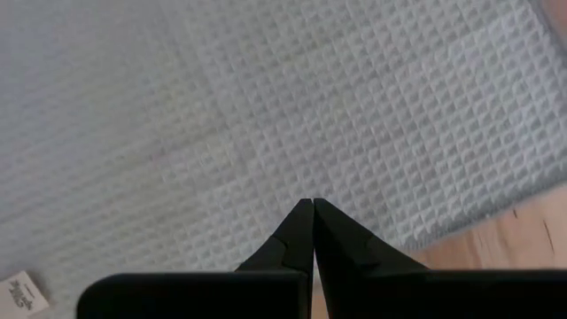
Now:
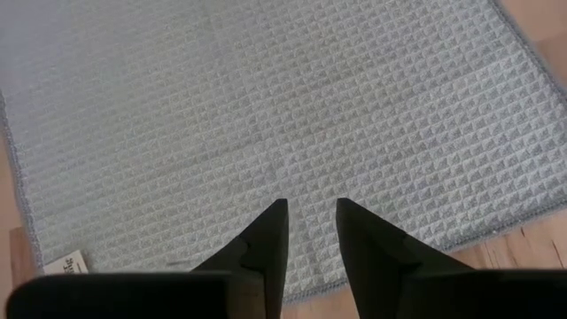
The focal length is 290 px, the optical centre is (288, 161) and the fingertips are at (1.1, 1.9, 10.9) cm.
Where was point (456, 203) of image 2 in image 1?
[449, 187]
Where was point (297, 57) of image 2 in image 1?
[262, 20]
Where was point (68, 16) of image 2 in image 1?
out of view
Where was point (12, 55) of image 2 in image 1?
out of view
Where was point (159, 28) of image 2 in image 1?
out of view
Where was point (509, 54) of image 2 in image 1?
[513, 9]
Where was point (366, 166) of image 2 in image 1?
[350, 151]
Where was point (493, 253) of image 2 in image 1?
[483, 238]
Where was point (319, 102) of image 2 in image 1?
[293, 77]
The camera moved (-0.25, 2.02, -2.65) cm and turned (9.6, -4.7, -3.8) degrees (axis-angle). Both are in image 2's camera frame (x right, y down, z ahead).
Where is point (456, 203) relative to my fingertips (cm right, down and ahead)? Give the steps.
In image 1: (449, 187)
Lens distortion: small
With the camera's turn undone = (449, 187) rotated by (-9.6, 4.7, 3.8) degrees = (484, 252)
Parallax in y = 252 - 203 = 49 px
Pixels from centre = 252 - 161 = 91 px
Depth = (focal length · move down - pixels from centre · move ahead) / parallax = (290 · 2.02 - 91 · (-2.65)) / 49 = (585.8 - (-241.15)) / 49 = 826.95 / 49 = 16.9 cm
Right of the camera = (x - centre x) · depth / focal length = (456 - 288) · 16.9 / 290 = 9.8 cm
Down from the camera = (y - centre y) · depth / focal length = (203 - 161) · 16.9 / 290 = 2.4 cm
Offset = (right, down, depth) - fingertips = (9.8, 2.4, 16.9) - (1.1, 1.9, 10.9) = (8.7, 0.5, 6.0) cm
Would the fingertips close on that exact spot? no
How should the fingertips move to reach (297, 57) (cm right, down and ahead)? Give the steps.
In image 1: (262, 20)
Lens distortion: small
With the camera's turn undone = (262, 20) rotated by (-9.6, 4.7, 3.8) degrees = (294, 76)
Parallax in y = 76 - 57 = 19 px
Pixels from centre = 76 - 161 = -85 px
Depth = (focal length · move down - pixels from centre · move ahead) / parallax = (290 · 2.02 - (-85) · (-2.65)) / 19 = (585.8 - 225.25) / 19 = 360.55 / 19 = 19.0 cm
Right of the camera = (x - centre x) · depth / focal length = (297 - 288) · 19.0 / 290 = 0.6 cm
Down from the camera = (y - centre y) · depth / focal length = (57 - 161) · 19.0 / 290 = -6.8 cm
Offset = (right, down, depth) - fingertips = (0.6, -6.8, 19.0) - (1.1, 1.9, 10.9) = (-0.5, -8.7, 8.1) cm
Would the fingertips close on that exact spot? no
